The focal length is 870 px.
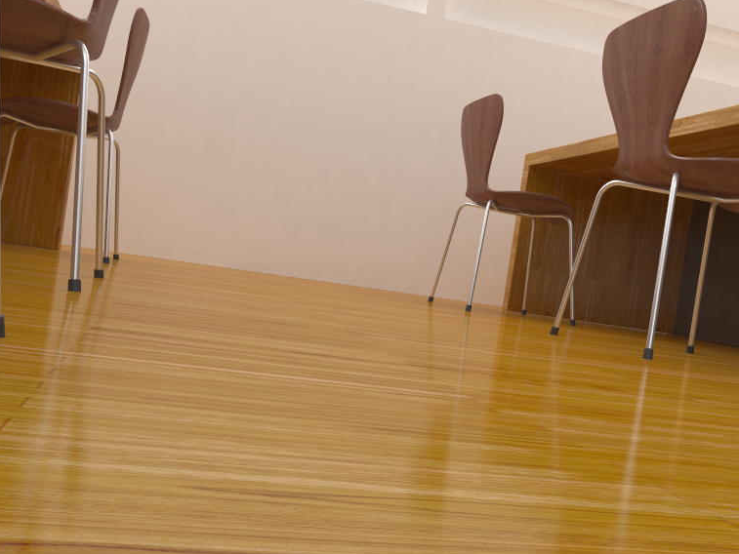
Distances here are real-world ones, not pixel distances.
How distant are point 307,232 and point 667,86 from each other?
2.19 m

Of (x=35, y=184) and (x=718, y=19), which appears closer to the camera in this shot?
(x=35, y=184)

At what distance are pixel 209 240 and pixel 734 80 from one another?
2761 millimetres

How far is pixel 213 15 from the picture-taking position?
11.7 ft

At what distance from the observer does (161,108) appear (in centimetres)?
353

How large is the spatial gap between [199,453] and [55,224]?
2521 millimetres

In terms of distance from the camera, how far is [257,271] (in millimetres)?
3642

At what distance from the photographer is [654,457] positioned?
545 mm

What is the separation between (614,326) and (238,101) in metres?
1.78

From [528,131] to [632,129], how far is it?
6.93 feet

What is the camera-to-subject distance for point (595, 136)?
395cm

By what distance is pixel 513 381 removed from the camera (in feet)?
2.86

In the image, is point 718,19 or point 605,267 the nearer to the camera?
point 605,267

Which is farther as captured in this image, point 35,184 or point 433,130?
point 433,130

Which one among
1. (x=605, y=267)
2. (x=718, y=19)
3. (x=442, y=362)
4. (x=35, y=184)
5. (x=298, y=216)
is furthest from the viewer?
(x=718, y=19)

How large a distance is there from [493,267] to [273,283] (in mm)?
1504

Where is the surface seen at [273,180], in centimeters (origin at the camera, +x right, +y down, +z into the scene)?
(-40, -40, 364)

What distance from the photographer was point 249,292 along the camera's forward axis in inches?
74.5

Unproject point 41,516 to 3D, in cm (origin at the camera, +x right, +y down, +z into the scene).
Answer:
(-11, 8, 28)

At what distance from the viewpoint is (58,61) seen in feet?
4.71

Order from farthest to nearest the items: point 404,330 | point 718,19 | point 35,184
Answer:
1. point 718,19
2. point 35,184
3. point 404,330

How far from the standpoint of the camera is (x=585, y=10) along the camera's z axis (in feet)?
13.6

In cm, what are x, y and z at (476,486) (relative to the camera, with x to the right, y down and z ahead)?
(5, 10, 40)
